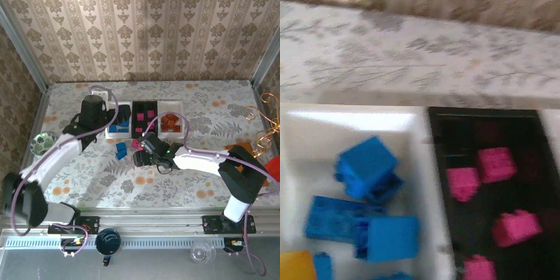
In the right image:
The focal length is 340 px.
[request] To grab the blue bricks @ (368, 168), do I steer left or right?
[reply] left
[request] How far ahead along the tool axis is the white tray @ (304, 135) from the TCP, in centimetres?
[reply] approximately 19.0 centimeters
[request] How far in front of the tool tip does the blue bricks @ (368, 168) sit along the gripper's pointing direction, ignoring sideways offset, in centimetres?
[reply] approximately 16.8 centimeters
[request] How big is the sideways gap from the hand to the black tray @ (535, 150), and which way, in centimetres?
[reply] right: 6.3 centimeters
[request] Can you tell how far the black tray @ (535, 150) is from the camera, in centimetres?
[reply] approximately 33.4 centimeters
[request] Identify whether the white tray @ (304, 135) is left or right of the gripper in the image.
[reply] left
